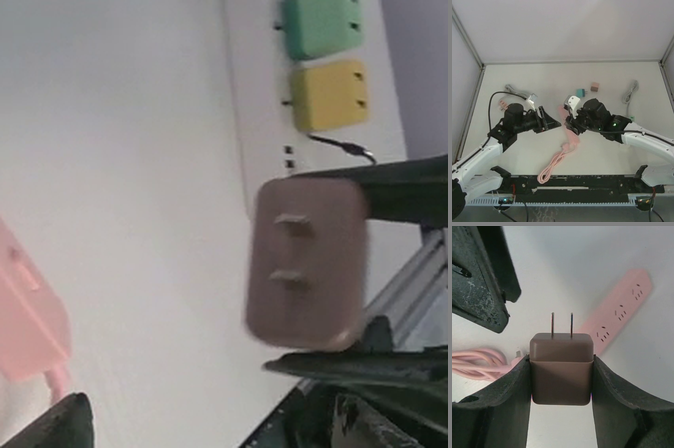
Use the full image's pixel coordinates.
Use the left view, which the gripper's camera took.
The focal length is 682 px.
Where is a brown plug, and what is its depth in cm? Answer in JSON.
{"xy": [307, 259], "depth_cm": 16.4}
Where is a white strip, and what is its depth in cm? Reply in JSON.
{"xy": [260, 76], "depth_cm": 45.2}
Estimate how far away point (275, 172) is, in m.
0.457
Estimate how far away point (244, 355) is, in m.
0.469
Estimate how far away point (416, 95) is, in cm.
74.3
